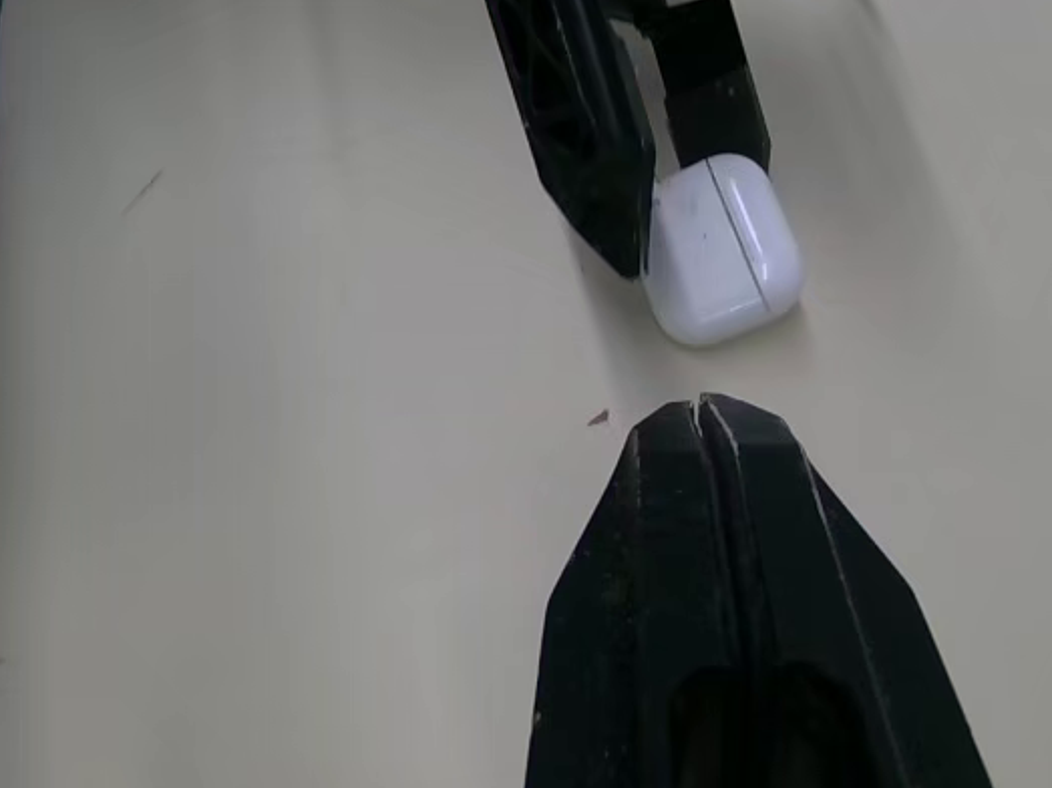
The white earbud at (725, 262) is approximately 43 mm in width.
